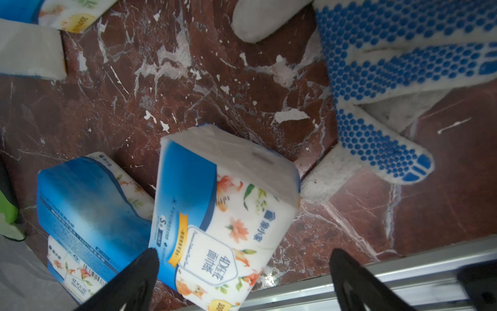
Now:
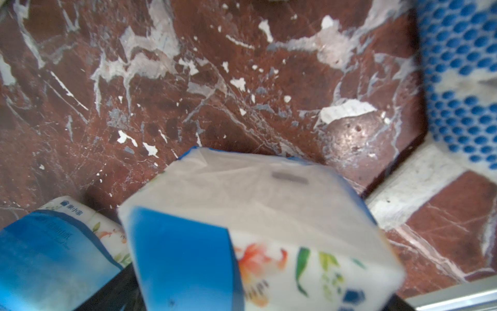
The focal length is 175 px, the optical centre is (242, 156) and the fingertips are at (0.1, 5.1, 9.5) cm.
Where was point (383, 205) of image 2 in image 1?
[312, 185]
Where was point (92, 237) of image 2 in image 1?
[115, 182]
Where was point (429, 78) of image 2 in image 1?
[334, 100]
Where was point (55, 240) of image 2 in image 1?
[92, 177]
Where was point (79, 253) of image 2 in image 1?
[106, 189]
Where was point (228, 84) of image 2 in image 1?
[218, 88]
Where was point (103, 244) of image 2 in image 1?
[122, 188]
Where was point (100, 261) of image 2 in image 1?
[118, 199]
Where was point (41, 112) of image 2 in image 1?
[98, 91]
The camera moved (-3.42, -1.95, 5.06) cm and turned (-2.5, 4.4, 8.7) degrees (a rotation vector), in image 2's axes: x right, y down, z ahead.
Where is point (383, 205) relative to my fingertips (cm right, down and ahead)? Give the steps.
Same point in image 1: (312, 185)
Lens distortion: small
With the camera's turn undone = (312, 185) rotated by (2.5, -4.4, -8.7) degrees = (299, 167)
Disparity in x = 299 − 383 = -84 px
Pixels from centre = 299 − 242 = 57 px
Depth = (focal length × move right − pixels from centre × move ahead) / disparity = (175 × (-3.42) − 57 × 5.06) / (-84) = (-598.5 − 288.42) / (-84) = -886.92 / (-84) = 10.6 cm
Right of the camera = (x − centre x) × depth / focal length = (383 − 242) × 10.6 / 175 = 8.5 cm
Down from the camera = (y − centre y) × depth / focal length = (205 − 156) × 10.6 / 175 = 3.0 cm
From the fingertips = (right, down, depth) − fingertips = (8.5, 3.0, 10.6) − (0.1, 5.1, 9.5) = (8.4, -2.1, 1.1) cm
Is that point where the fingertips would close? no
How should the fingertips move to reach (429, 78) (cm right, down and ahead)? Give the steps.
Same point in image 1: (334, 100)
Lens distortion: small
With the camera's turn undone = (334, 100) rotated by (2.5, -4.4, -8.7) degrees = (309, 81)
Disparity in x = 309 − 429 = -120 px
Pixels from centre = 309 − 242 = 67 px
Depth = (focal length × move right − pixels from centre × move ahead) / disparity = (175 × (-3.42) − 67 × 5.06) / (-120) = (-598.5 − 339.02) / (-120) = -937.52 / (-120) = 7.8 cm
Right of the camera ≈ 8.4 cm
Down from the camera ≈ -3.3 cm
From the fingertips = (right, down, depth) − fingertips = (8.4, -3.3, 7.8) − (0.1, 5.1, 9.5) = (8.3, -8.4, -1.7) cm
Is that point where the fingertips would close? no
